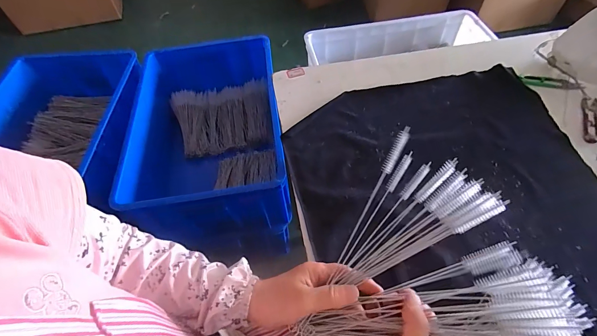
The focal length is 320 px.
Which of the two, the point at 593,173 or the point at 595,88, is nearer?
the point at 593,173

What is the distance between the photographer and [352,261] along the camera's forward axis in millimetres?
347

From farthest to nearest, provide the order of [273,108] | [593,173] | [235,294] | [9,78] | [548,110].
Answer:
[9,78] > [273,108] > [548,110] > [593,173] > [235,294]

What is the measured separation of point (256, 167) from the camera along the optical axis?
3.299 feet

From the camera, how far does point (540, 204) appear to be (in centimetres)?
48.0

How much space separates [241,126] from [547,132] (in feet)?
2.861

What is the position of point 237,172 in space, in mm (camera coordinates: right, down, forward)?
(-195, 16, 1019)

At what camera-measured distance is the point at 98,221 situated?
31.5 cm

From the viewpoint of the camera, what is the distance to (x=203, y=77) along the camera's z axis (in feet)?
3.754

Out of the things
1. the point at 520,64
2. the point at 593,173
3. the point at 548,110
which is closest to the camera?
the point at 593,173

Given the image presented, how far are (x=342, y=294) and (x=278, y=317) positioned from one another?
2.75 inches

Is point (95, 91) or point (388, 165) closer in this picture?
point (388, 165)

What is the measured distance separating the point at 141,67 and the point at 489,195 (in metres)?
1.119

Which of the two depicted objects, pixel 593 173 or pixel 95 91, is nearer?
pixel 593 173

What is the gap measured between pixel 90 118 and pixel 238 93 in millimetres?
495

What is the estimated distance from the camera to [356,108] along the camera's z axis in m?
0.601

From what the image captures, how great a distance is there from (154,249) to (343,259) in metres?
0.213

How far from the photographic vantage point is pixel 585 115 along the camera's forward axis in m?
0.563

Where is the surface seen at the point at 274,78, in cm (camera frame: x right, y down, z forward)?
(-5.1, -18.6, 66.3)

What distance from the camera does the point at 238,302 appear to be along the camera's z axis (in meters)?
0.333

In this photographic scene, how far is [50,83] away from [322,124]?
107.0cm

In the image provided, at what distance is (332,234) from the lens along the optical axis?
461 millimetres

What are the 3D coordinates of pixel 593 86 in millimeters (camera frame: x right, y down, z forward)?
(552, -152, 594)
